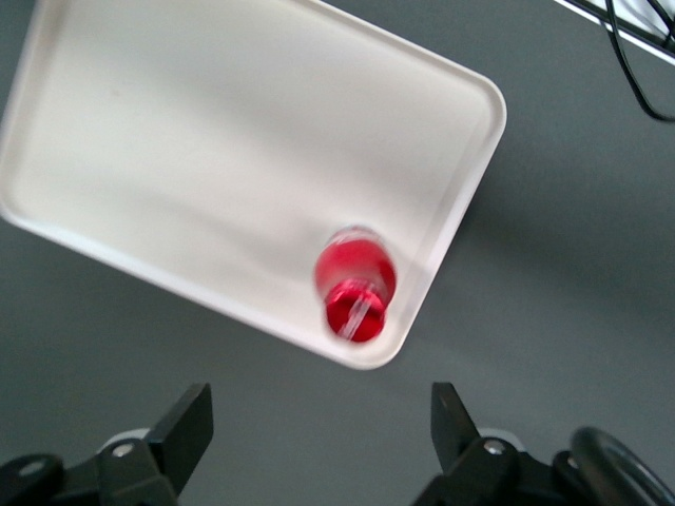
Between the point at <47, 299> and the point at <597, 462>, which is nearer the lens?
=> The point at <597, 462>
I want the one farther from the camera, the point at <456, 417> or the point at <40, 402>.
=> The point at <40, 402>
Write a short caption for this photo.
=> Red bottle on a white tray
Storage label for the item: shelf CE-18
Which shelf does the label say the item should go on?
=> Shelf CE-18
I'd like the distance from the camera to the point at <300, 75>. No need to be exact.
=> Approx. 331 millimetres
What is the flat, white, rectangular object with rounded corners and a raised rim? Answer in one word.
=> Tray
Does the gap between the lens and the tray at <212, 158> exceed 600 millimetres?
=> No
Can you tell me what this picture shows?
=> A small red bottle sits near the corner of a white tray on a gray surface, with black gripper parts at the bottom of the view.
